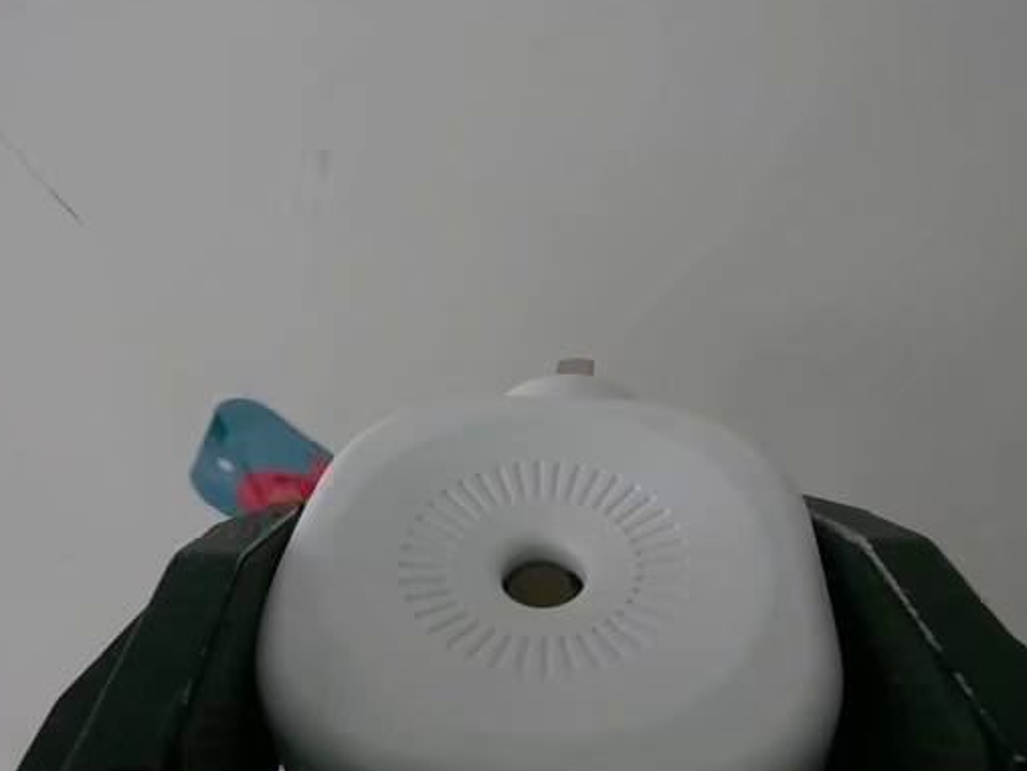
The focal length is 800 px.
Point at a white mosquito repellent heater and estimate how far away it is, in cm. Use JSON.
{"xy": [550, 658], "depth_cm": 7.2}
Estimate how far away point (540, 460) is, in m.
0.090
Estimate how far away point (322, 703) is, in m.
0.070
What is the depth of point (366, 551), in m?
0.081
